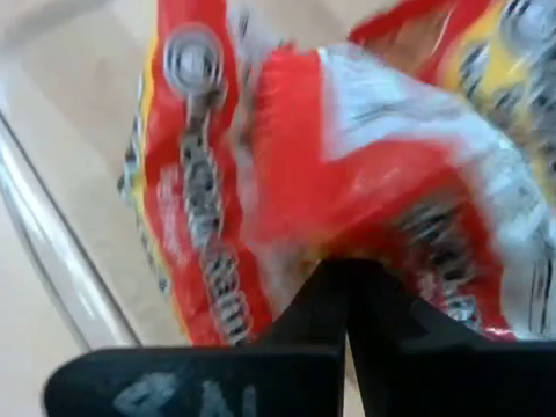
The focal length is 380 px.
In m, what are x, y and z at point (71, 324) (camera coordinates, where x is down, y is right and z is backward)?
(0.059, -0.104, -0.199)

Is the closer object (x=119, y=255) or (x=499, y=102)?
(x=499, y=102)

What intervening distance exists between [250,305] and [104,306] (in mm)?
119

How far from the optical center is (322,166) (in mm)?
93

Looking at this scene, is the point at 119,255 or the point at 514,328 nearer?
the point at 514,328

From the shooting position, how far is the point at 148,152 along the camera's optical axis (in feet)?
0.36

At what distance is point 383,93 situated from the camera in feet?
0.31

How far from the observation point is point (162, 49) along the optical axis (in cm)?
10.2

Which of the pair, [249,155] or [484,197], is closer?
[484,197]

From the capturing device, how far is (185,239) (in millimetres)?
113

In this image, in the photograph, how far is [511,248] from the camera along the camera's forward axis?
3.58 inches

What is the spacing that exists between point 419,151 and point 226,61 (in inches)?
2.27

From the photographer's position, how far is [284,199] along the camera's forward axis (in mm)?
96

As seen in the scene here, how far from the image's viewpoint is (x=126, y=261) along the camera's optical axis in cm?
19.8

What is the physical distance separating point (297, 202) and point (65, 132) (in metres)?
0.15

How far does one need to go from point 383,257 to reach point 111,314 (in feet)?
0.52

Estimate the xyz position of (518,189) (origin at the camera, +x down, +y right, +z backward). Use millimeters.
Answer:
(-5, 59, -88)

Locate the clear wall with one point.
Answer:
[49,248]
